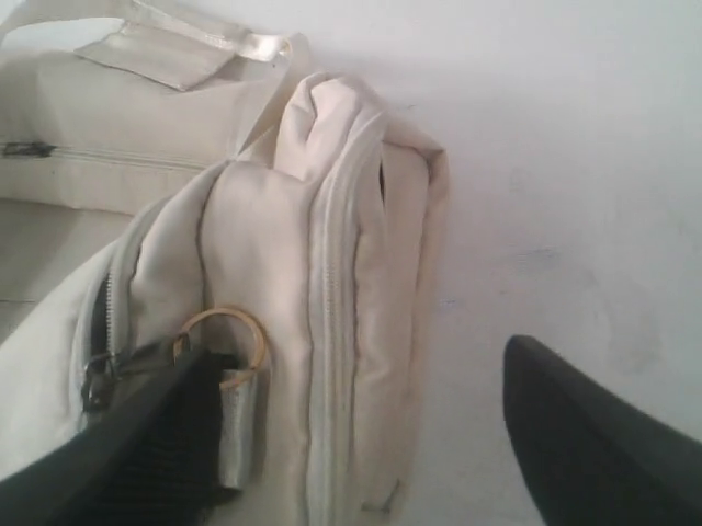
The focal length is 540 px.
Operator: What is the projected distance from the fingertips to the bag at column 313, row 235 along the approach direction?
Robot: 7 centimeters.
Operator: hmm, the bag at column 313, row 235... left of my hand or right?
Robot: Left.
